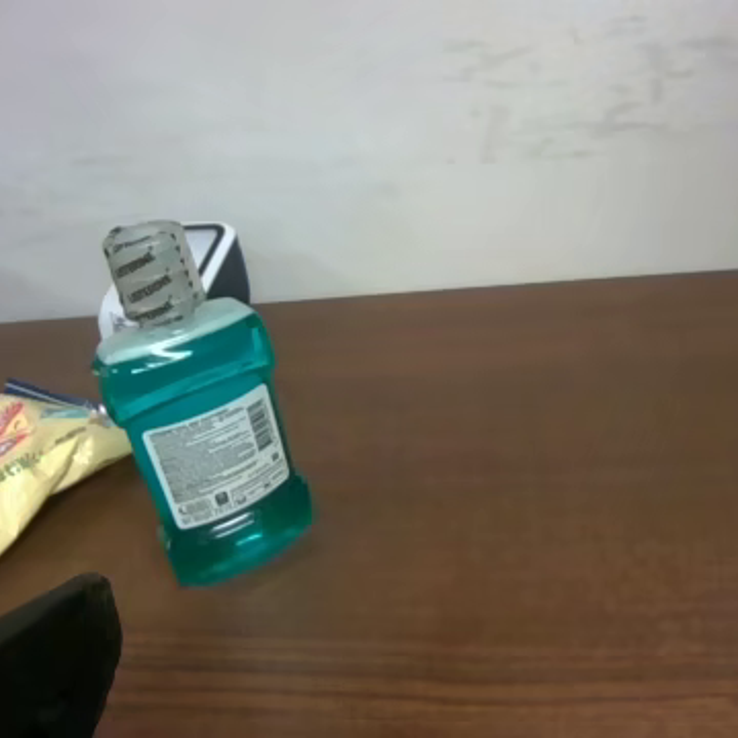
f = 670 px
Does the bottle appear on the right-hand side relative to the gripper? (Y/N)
N

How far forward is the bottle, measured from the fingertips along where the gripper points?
18.2cm more.

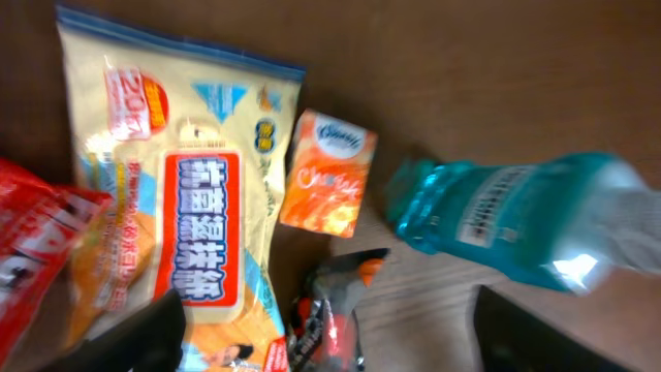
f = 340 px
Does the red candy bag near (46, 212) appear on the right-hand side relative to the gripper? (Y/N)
N

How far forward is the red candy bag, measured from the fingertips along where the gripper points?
7.4cm more.

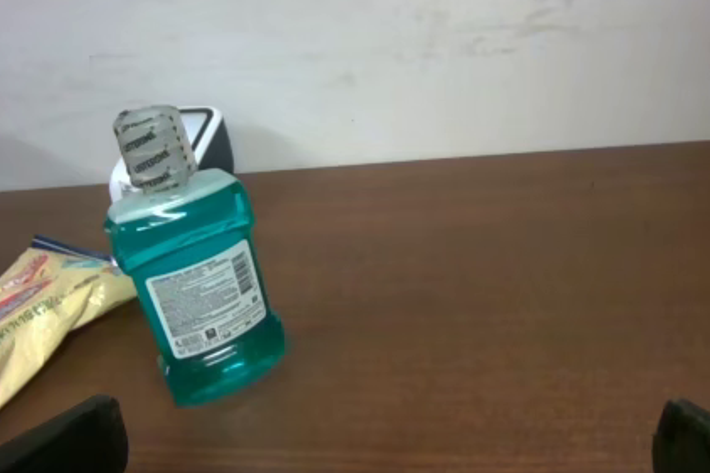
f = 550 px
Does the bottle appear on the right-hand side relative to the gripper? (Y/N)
N

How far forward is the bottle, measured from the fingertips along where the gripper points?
18.1cm more.

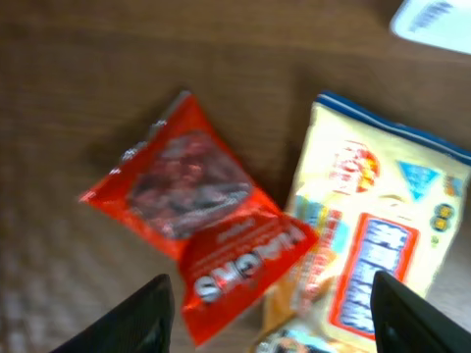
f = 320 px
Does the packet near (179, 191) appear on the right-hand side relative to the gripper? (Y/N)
N

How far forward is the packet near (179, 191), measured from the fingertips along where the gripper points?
13.1cm more.

